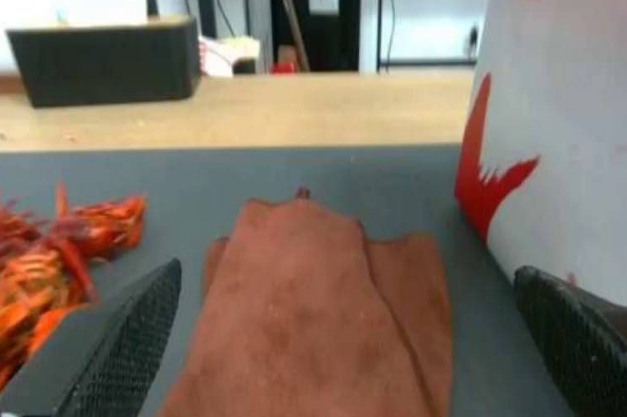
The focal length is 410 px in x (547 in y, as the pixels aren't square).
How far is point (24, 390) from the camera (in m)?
0.074
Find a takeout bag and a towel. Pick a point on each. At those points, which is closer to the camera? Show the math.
Takeout bag: at (603, 147), depth ≈ 18.7 cm
Towel: at (320, 356), depth ≈ 21.6 cm
Depths: 18.7 < 21.6
Closer to the camera: takeout bag
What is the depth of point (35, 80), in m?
0.565
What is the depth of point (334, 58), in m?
2.592
